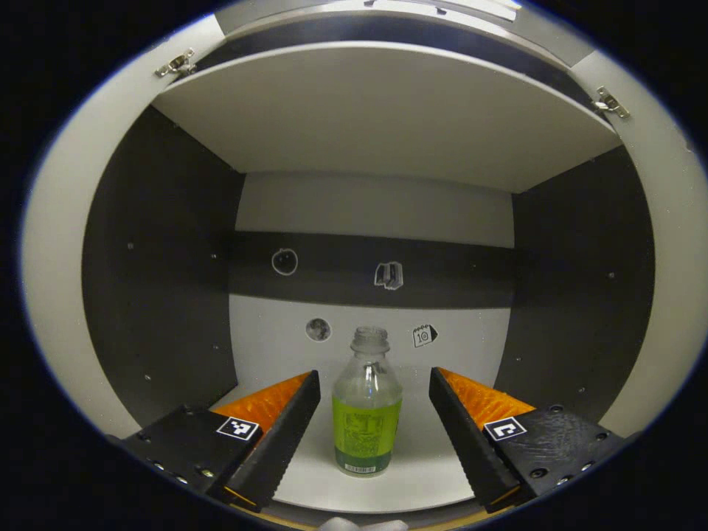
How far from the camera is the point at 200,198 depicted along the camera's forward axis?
0.255 metres

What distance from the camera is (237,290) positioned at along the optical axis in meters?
0.355

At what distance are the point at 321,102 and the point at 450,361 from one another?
0.446 m

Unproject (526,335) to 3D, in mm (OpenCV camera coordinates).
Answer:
(262, 122, 281)

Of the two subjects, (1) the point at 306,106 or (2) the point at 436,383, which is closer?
(2) the point at 436,383

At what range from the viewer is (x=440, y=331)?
1.147ft

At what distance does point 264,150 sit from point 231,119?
8.7cm

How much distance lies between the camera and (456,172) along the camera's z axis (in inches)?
12.19

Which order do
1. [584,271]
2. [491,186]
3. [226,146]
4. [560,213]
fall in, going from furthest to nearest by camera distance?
[491,186]
[226,146]
[560,213]
[584,271]

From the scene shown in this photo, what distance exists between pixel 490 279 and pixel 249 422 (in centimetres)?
38.9

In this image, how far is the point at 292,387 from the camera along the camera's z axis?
12.9 cm

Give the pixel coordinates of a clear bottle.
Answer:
[367, 409]

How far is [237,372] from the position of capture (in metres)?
0.357

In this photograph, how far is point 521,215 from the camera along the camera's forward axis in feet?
1.050

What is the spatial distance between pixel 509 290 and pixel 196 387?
20.49 inches

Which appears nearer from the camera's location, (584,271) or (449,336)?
(584,271)

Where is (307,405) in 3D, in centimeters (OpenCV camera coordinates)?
(-3.2, 10.0, 12.6)

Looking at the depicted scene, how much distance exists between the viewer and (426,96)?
0.515 ft
